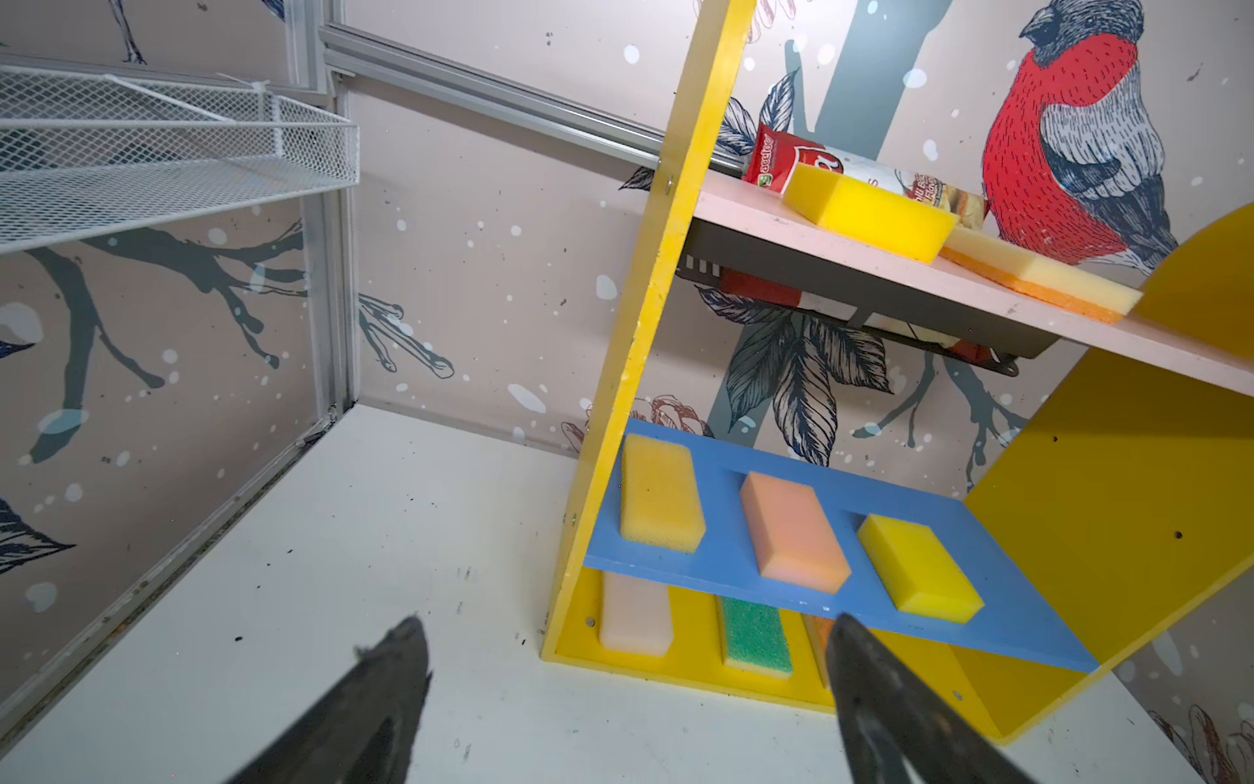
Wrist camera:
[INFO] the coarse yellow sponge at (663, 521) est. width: 7.1 cm
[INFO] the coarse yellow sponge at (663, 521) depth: 37.3 cm
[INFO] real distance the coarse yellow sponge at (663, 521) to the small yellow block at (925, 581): 24.0 cm
